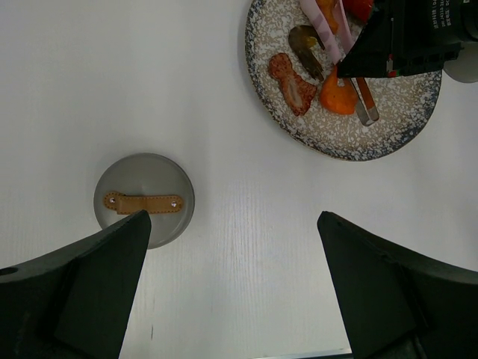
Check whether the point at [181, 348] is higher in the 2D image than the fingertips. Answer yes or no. No
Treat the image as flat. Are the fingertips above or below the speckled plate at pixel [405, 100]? Below
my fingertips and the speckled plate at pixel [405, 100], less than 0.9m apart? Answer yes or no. Yes
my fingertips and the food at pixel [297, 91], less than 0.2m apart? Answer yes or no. No
